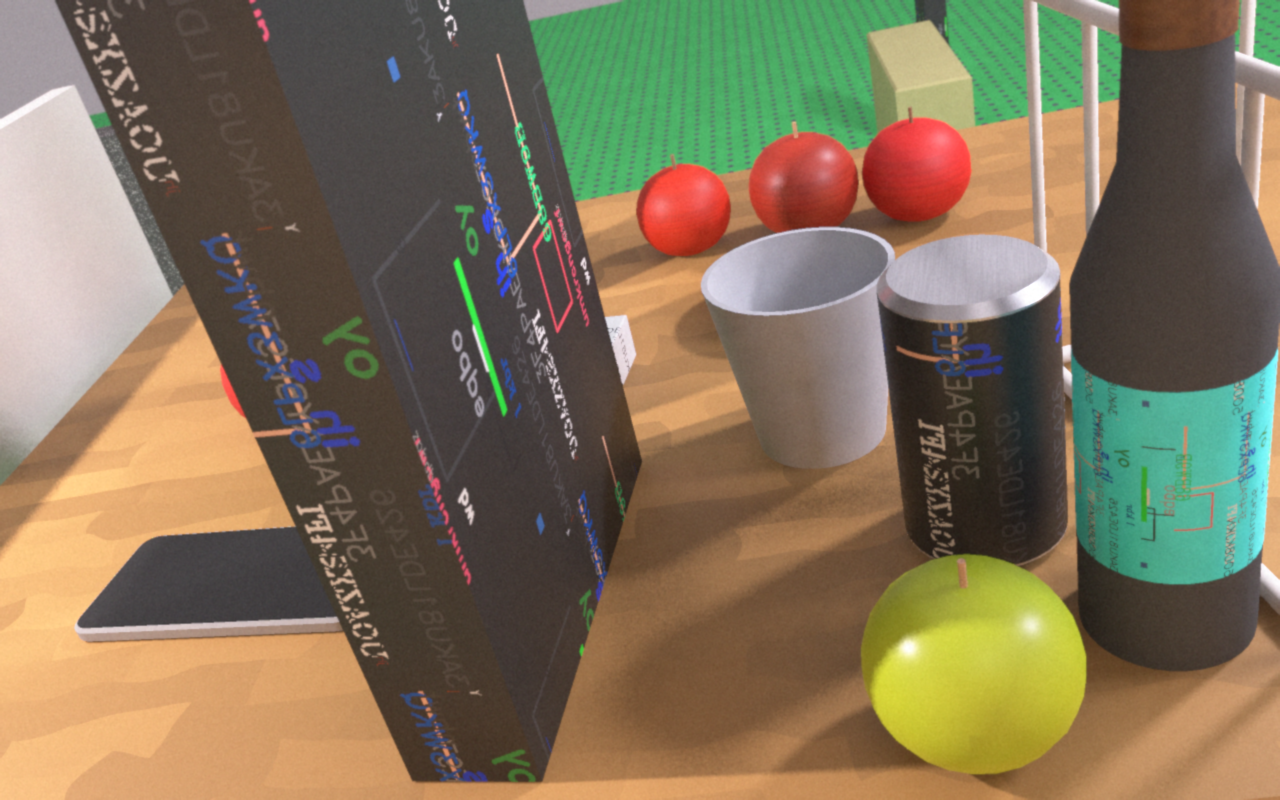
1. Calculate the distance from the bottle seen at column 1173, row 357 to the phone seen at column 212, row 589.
Close to 0.438 m.
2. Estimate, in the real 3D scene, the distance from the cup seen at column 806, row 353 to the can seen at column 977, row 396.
The distance is about 0.103 m.
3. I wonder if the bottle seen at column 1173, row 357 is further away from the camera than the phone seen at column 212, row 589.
No
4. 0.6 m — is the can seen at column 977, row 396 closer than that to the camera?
Yes
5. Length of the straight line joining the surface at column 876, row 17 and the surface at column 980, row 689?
3.680 m
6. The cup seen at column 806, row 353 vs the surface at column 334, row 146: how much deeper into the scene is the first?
Roughly 0.193 m.
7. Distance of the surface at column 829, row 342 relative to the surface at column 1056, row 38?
Estimated: 2.978 m.
